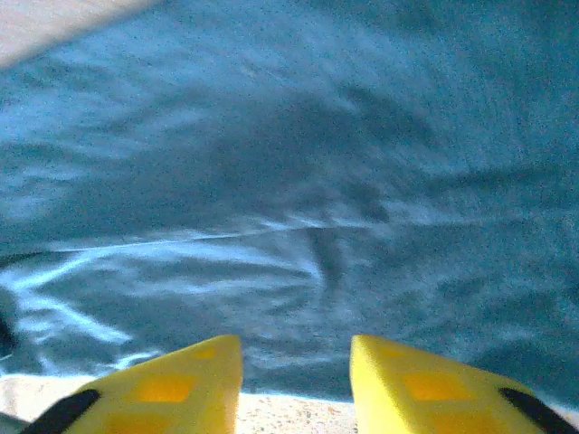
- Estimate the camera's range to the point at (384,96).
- Approximately 13.5 cm
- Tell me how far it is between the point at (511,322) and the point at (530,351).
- Approximately 1.5 cm
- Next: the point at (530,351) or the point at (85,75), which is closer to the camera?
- The point at (530,351)
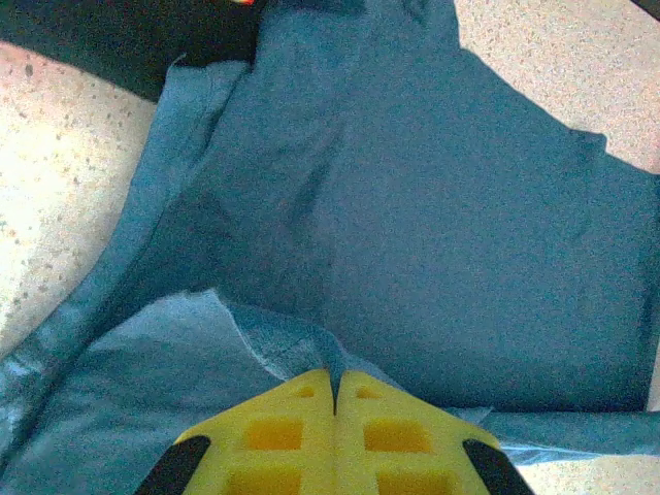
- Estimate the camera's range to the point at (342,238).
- Approximately 28.5 cm
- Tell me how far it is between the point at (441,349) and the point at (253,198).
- Approximately 20.3 cm
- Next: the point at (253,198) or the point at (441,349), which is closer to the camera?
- The point at (253,198)
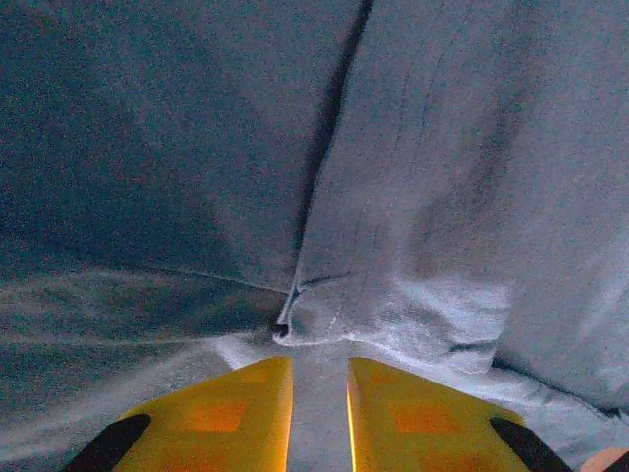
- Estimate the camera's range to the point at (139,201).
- Approximately 7.4 cm
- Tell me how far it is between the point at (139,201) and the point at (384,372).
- Approximately 6.1 cm
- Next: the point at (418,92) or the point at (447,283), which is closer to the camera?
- The point at (418,92)
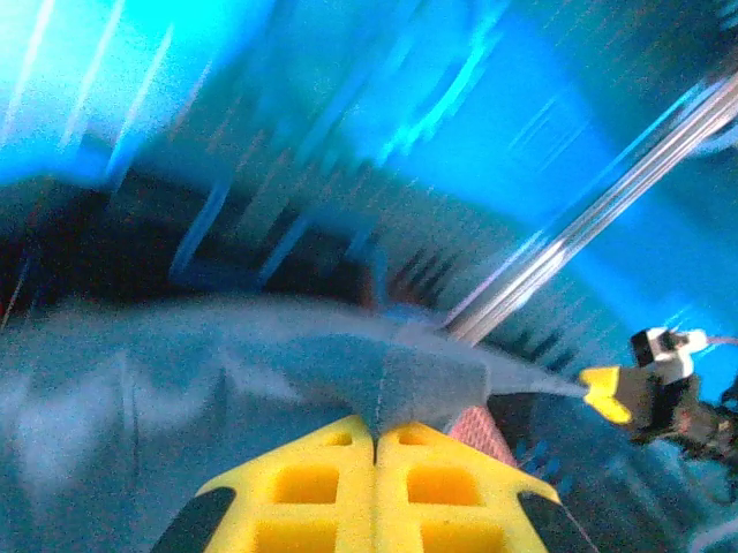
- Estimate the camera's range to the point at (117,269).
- Approximately 49.2 cm
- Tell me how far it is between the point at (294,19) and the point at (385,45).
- Approximately 9.8 cm
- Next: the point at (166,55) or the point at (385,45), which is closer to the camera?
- The point at (166,55)
